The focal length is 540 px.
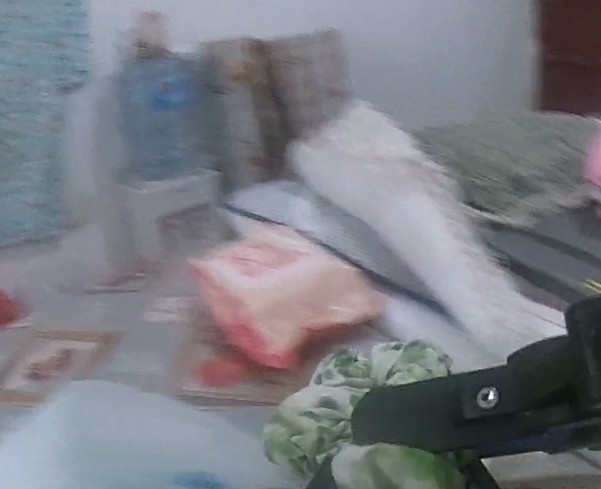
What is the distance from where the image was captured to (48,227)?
1.75 metres

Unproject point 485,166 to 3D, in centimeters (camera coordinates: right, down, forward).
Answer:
(24.3, -11.1, 69.8)

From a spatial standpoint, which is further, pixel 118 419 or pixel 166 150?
pixel 166 150

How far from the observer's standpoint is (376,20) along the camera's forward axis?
2175 mm

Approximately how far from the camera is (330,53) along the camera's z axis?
191.8 cm

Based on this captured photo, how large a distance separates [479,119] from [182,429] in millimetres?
769

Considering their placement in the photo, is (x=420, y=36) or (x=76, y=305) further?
(x=420, y=36)

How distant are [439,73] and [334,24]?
60.6 centimetres

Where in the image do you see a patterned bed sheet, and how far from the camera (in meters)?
[56,362], 0.507 meters

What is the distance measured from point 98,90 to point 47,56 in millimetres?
231

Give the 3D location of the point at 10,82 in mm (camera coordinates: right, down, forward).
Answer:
(-984, -570, 1586)

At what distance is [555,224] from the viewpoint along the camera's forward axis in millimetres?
607

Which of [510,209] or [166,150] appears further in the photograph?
[166,150]

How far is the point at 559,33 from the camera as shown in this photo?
255.2 centimetres

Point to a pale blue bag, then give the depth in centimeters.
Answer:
(92,464), 21.2 centimeters

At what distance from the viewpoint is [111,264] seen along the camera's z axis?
6.308 ft

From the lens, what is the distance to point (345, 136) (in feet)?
2.31

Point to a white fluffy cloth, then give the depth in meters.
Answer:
(396, 195), 0.526 meters

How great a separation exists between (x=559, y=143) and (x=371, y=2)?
1618 mm

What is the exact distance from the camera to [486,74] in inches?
101.33
